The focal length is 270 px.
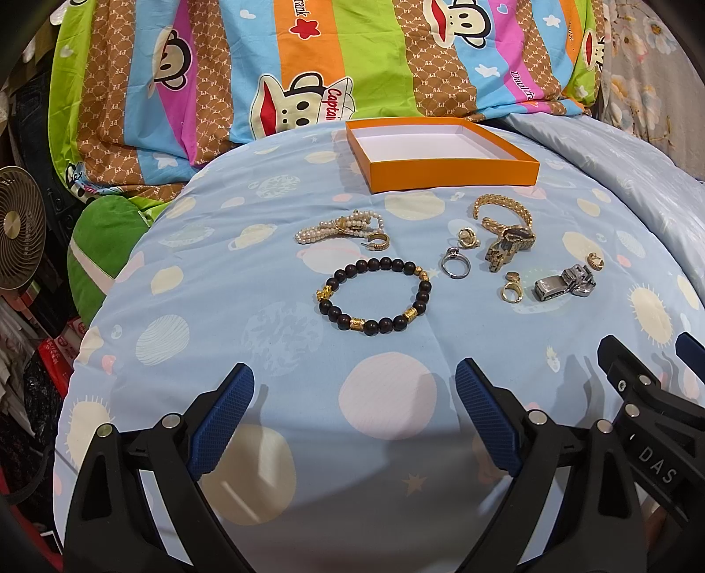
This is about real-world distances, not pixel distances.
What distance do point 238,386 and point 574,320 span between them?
0.649ft

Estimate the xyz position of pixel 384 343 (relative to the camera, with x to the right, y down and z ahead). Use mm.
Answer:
(17, 31, 144)

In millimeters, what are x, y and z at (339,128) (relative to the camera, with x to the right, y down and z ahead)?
(-22, -284, 430)

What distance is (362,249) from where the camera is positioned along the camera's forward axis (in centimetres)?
19.8

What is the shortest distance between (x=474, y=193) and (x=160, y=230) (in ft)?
1.16

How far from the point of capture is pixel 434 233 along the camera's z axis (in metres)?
0.20

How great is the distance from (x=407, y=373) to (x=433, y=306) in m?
0.05

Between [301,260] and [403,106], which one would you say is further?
[403,106]

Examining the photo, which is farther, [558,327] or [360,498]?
[558,327]

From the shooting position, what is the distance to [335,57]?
419mm

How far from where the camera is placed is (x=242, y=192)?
0.953 ft

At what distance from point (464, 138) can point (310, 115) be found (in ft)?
0.99

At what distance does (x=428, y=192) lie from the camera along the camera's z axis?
0.792 ft

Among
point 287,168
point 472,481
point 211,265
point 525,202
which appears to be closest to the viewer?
point 472,481

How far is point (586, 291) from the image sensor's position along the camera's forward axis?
0.476 ft

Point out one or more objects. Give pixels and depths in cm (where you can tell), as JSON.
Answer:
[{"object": "small fan", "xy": [20, 233]}, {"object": "striped cartoon-monkey quilt", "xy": [265, 65], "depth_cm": 38.7}, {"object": "gold hoop earring", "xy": [379, 240]}, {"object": "dark beaded bracelet", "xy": [375, 295]}, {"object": "small gold ring", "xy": [512, 288]}, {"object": "orange box", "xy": [439, 151], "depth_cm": 33.1}]

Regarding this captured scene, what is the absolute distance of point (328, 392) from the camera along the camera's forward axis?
0.13m

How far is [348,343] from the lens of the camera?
0.15m
